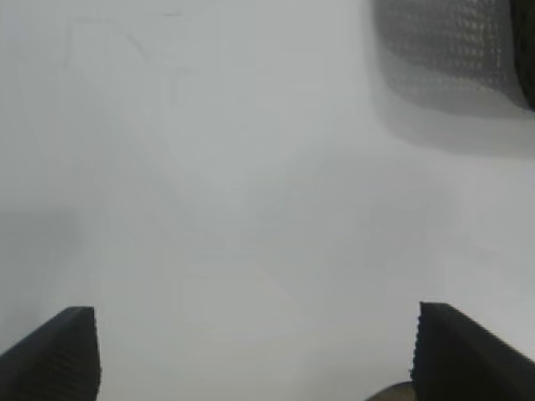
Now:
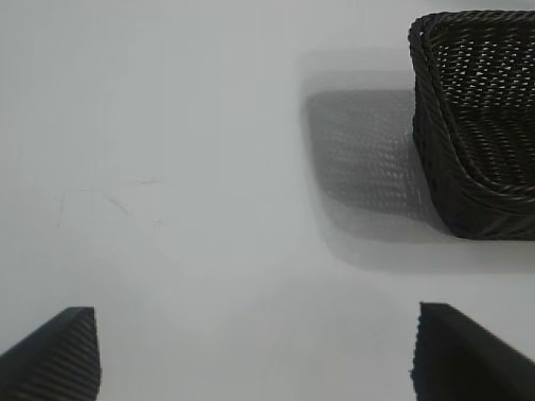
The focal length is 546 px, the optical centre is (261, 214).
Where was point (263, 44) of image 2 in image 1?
out of view
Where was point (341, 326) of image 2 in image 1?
[384, 212]
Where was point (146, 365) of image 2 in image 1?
[164, 240]
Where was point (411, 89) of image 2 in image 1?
out of view
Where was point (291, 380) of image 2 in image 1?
[322, 269]
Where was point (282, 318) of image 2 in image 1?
[318, 199]
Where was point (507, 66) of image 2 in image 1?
out of view
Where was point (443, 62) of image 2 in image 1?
out of view
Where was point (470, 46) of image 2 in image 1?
out of view
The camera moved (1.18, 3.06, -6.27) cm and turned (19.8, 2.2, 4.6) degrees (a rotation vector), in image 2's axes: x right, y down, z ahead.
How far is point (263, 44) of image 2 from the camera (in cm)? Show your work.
Match in image 1: out of view, so can't triangulate
Depth ≈ 59.0 cm
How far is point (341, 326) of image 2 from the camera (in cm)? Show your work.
Match in image 1: (384, 212)
Lens distortion: small
Without the rotation = (384, 212) rotated by (-19.8, -2.2, -4.6) degrees = (376, 397)
Disparity in y = 397 − 326 = 71 px
Pixels from centre = 397 − 214 = 183 px
Depth = (focal length × move down − pixels from centre × move ahead) / disparity = (546 × 3.06 − 183 × (-6.27)) / 71 = (1670.76 − (-1147.41)) / 71 = 2818.17 / 71 = 39.7 cm
